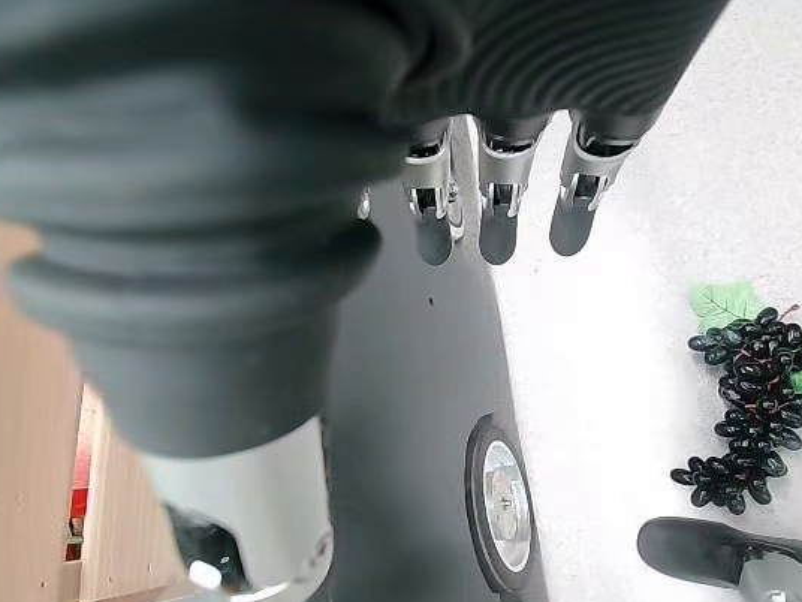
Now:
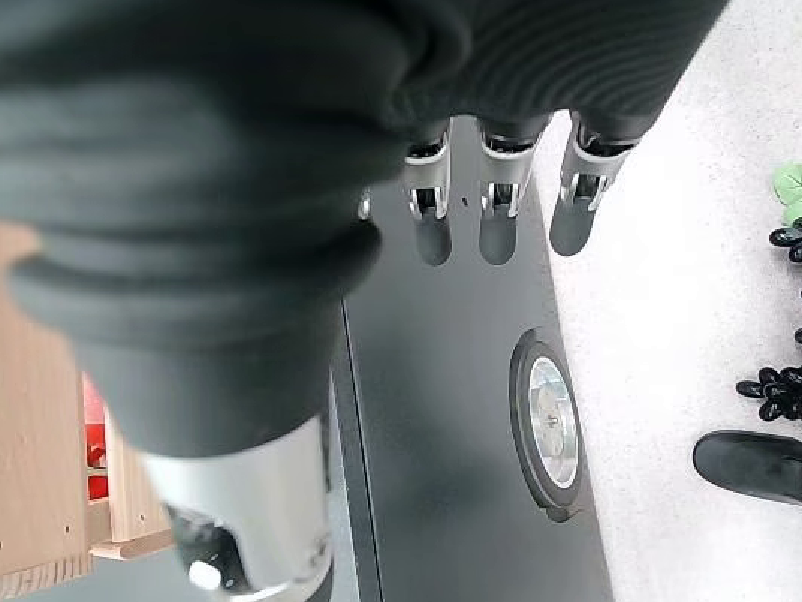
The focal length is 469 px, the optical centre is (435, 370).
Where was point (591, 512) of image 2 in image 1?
[543, 599]
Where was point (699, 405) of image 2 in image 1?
[639, 492]
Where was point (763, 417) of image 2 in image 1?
[695, 502]
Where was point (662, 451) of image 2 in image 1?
[608, 536]
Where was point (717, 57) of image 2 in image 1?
[640, 197]
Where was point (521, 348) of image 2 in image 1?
[478, 431]
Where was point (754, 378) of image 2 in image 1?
[685, 466]
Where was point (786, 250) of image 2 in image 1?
[702, 355]
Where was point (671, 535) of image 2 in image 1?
out of view
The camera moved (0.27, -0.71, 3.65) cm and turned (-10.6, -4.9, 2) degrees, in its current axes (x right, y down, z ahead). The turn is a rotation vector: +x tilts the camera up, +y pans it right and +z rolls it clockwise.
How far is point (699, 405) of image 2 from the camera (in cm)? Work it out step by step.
Same point in image 1: (639, 492)
Lens distortion: small
With the camera's turn undone = (639, 492) rotated by (10.6, 4.9, -2) degrees = (685, 398)
Parallax in x = 685 - 699 = -14 px
Pixels from centre = 685 - 435 = 250 px
Depth = (focal length * move right - pixels from centre * move ahead) / parallax = (469 * 0.27 - 250 * 3.65) / (-14) = (126.63 - 912.5) / (-14) = -785.87 / (-14) = 56.1 cm
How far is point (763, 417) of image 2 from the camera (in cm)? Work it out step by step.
Same point in image 1: (695, 502)
Lens distortion: small
With the camera's turn undone = (695, 502) rotated by (10.6, 4.9, -2) degrees = (743, 407)
Parallax in x = 743 - 763 = -20 px
Pixels from centre = 743 - 435 = 308 px
Depth = (focal length * move right - pixels from centre * move ahead) / parallax = (469 * 0.27 - 308 * 3.65) / (-20) = (126.63 - 1124.2) / (-20) = -997.57 / (-20) = 49.9 cm
